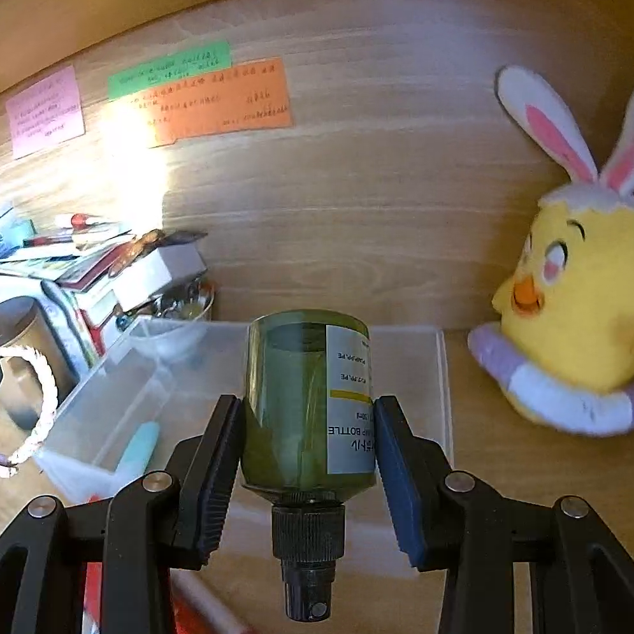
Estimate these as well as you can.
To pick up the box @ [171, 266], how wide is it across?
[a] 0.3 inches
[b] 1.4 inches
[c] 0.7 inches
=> [b]
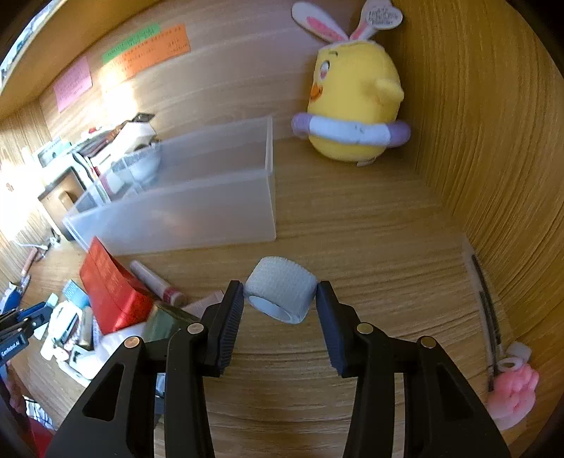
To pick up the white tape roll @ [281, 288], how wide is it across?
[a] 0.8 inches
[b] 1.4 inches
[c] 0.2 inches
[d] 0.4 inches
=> [b]
